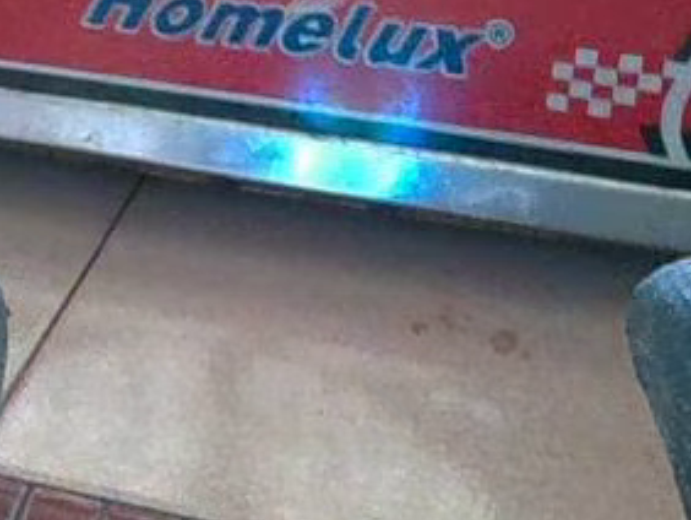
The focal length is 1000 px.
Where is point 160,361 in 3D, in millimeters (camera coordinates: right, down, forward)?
(-50, 27, 265)

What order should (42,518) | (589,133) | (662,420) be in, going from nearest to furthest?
(662,420) → (42,518) → (589,133)

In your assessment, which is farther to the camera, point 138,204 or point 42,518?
point 138,204

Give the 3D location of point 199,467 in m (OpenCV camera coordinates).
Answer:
(-0.036, 0.050, 0.240)

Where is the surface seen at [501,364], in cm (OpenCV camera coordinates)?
(4.1, 2.8, 27.0)

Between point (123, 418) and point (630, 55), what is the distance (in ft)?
0.527

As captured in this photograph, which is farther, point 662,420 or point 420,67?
point 420,67

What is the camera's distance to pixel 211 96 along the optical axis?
0.281 m

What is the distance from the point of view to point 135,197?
32.0 centimetres

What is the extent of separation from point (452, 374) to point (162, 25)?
0.417ft

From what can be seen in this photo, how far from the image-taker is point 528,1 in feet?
0.870

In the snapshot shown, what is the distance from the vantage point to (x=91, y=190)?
0.322 meters

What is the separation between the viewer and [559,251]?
0.307m

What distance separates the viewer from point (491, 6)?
266mm

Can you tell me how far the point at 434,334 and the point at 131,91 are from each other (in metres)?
0.112

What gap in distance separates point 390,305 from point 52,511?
110 millimetres

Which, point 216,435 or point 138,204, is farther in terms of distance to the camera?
point 138,204

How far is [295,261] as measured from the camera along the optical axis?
299 mm

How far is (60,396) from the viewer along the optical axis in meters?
0.255

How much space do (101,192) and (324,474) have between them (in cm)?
13.4

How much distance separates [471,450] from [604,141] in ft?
0.288

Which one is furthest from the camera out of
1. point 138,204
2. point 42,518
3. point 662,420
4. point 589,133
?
point 138,204

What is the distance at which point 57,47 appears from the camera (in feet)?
0.938
